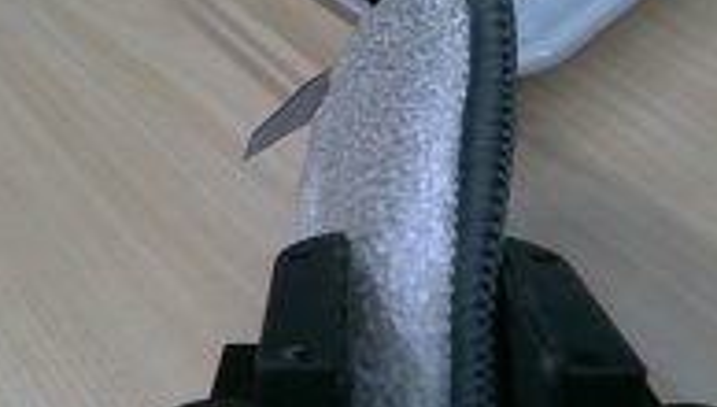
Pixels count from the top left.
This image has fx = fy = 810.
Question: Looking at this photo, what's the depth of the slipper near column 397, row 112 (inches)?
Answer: about 4.2 inches

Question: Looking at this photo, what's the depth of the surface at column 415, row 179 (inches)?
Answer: about 3.8 inches

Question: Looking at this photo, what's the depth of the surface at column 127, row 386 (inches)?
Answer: about 7.2 inches

